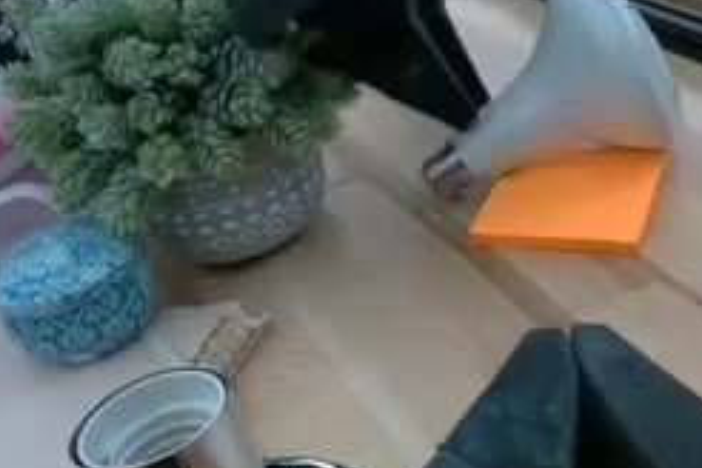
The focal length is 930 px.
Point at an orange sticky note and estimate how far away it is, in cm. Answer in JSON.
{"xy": [560, 201], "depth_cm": 42.0}
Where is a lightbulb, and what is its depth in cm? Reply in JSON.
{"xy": [594, 61], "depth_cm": 40.8}
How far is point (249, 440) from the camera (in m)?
0.241
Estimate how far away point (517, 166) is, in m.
0.440
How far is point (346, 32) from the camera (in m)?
0.404
